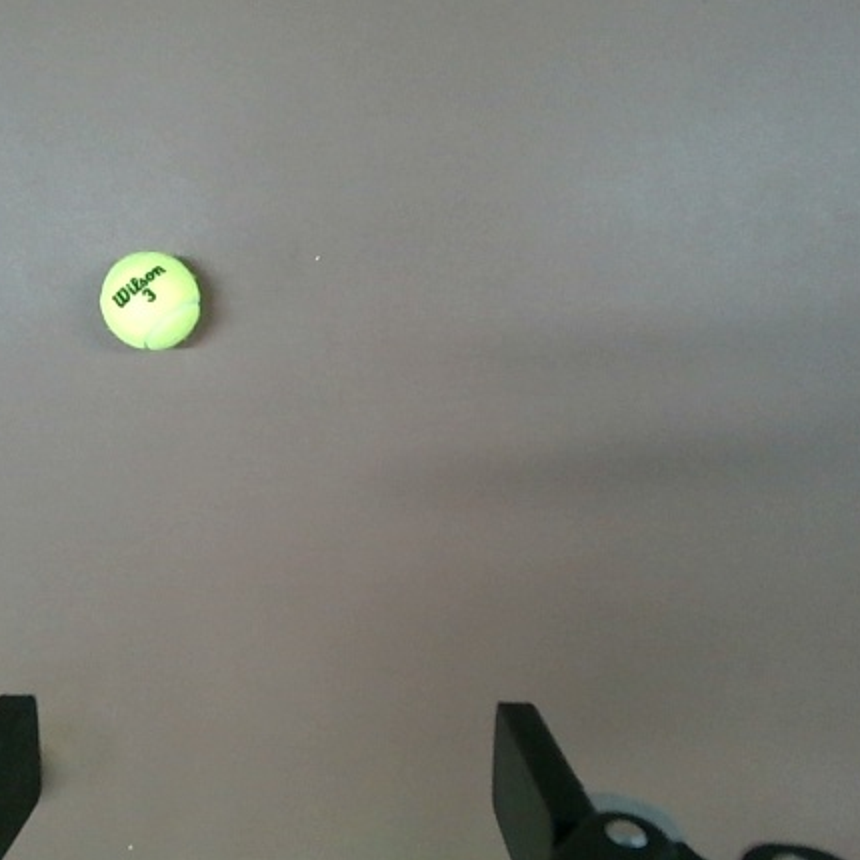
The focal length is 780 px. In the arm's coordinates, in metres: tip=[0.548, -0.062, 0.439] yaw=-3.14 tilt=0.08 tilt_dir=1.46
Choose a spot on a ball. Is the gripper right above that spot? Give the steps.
Ball: at (153, 289)
Spot straight below the gripper: (308, 434)
Offset right in the picture ≈ -0.101 m
Offset up in the picture ≈ 0.111 m
Picture right, in the arm's axes = (cos(yaw), sin(yaw)) = (cos(-3.14), sin(-3.14)) = (-1.000, -0.002)
Picture up, in the arm's axes = (-sin(yaw), cos(yaw)) = (0.002, -1.000)
Move = offset right * picture right + offset up * picture up = -0.101 * (-1.000, -0.002) + 0.111 * (0.002, -1.000) = (0.101, -0.111) m
New position = tip + move = (0.548, -0.062) + (0.101, -0.111) = (0.649, -0.173) m
Length of the move = sqrt(0.101^2 + (-0.111)^2) = 0.150 m
Lined up (within 0.02 m)? 0.150 >= 0.02, so no
